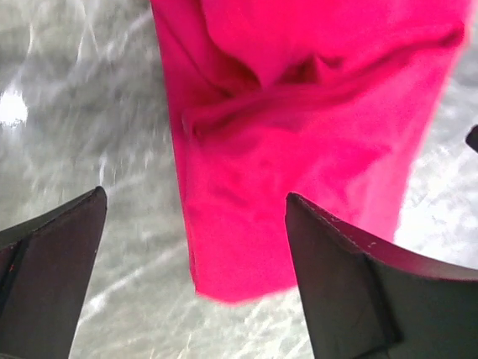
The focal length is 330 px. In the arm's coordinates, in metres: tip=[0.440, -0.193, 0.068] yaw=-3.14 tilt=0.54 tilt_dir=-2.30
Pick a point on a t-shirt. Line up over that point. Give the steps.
T-shirt: pixel (302, 81)
Going straight down, the gripper lands at: (166, 151)
Error right in the picture ~ 0.074 m
Error up in the picture ~ 0.038 m
Picture right, in the arm's axes = (cos(yaw), sin(yaw)) = (cos(-3.14), sin(-3.14)) = (-1.000, -0.002)
Picture up, in the arm's axes = (-sin(yaw), cos(yaw)) = (0.002, -1.000)
Move = error right * picture right + error up * picture up = 0.074 * (-1.000, -0.002) + 0.038 * (0.002, -1.000) = (-0.074, -0.038) m
Target = tip + move = (0.440, -0.193) + (-0.074, -0.038) = (0.366, -0.231) m
Length of the move = sqrt((-0.074)**2 + (-0.038)**2) = 0.083 m
Lined up before the move (within 0.02 m)? 0.083 >= 0.02, so no
